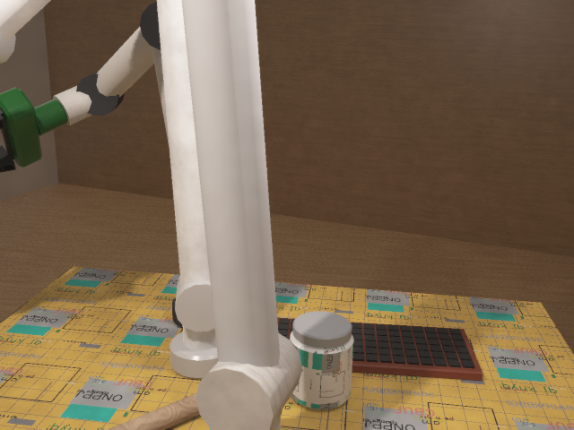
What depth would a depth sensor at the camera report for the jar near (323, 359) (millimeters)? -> 728 mm
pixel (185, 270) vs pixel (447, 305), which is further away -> pixel (447, 305)
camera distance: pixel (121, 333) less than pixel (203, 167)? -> nope
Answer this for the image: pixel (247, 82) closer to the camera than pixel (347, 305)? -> yep
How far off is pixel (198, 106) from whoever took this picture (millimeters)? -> 508 mm
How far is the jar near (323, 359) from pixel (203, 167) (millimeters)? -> 320 mm
